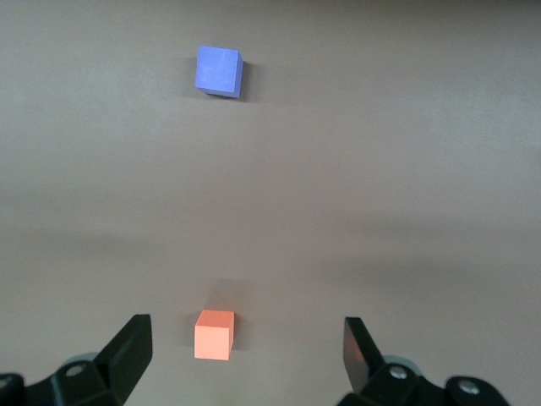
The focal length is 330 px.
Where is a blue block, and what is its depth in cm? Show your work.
Position in the image: (218, 75)
Endpoints: (216, 94), (222, 48)
Size in the image = sqrt((222 - 216)^2 + (94 - 48)^2) = 46 px
True size: about 6.6 cm
Distance from the camera = focal length * true size / size in the image = 330 * 6.6 / 46 = 47.3 cm
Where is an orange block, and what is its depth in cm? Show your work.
Position in the image: (215, 326)
Endpoints: (212, 359), (215, 311)
Size in the image = sqrt((215 - 212)^2 + (359 - 311)^2) = 48 px
True size: about 8.3 cm
Distance from the camera = focal length * true size / size in the image = 330 * 8.3 / 48 = 57.1 cm
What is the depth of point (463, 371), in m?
0.638
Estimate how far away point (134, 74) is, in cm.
54.5
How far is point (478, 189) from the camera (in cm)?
57.0
